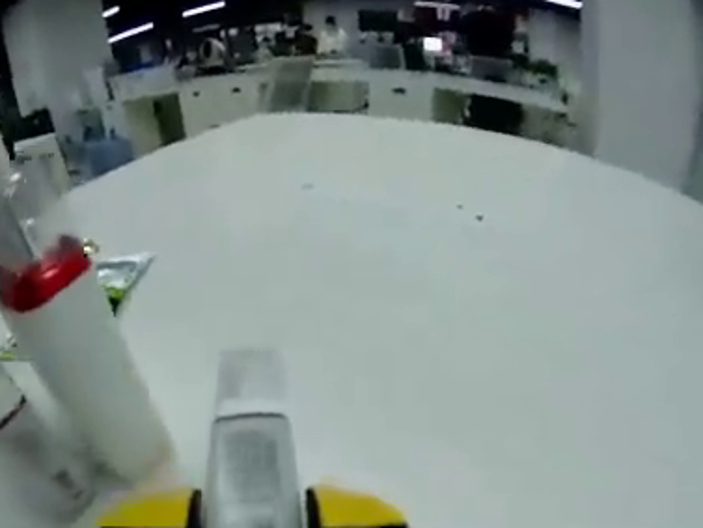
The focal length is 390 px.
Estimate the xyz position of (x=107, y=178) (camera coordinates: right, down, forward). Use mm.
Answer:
(-476, -190, 663)

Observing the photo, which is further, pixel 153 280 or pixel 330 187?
pixel 330 187

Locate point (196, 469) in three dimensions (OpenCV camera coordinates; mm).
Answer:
(-77, 107, 172)

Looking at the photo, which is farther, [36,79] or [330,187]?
[36,79]

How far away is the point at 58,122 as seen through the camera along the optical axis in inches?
129.84

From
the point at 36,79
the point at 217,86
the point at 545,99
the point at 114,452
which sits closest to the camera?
the point at 114,452

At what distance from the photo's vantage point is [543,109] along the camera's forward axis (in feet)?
6.263

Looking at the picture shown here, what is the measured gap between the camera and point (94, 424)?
13.4 centimetres

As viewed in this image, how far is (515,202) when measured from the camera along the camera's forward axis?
0.494m

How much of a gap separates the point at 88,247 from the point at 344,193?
329 millimetres

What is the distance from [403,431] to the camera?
20.2cm

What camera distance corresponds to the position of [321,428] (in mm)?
202

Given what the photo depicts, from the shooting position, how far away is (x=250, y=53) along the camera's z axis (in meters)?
4.644

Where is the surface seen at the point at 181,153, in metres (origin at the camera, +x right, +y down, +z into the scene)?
(-0.345, -0.243, 0.750)

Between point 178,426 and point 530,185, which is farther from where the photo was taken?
point 530,185

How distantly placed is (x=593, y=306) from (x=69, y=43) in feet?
17.209

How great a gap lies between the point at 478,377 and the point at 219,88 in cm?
289.0

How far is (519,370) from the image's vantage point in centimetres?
24.2

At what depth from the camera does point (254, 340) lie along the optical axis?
26.3 cm

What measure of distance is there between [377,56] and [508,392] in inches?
157.80

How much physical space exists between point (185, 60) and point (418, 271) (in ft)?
17.774

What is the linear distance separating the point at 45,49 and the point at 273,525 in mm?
5062

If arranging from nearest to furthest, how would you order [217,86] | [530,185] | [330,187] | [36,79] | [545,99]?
[330,187]
[530,185]
[545,99]
[217,86]
[36,79]
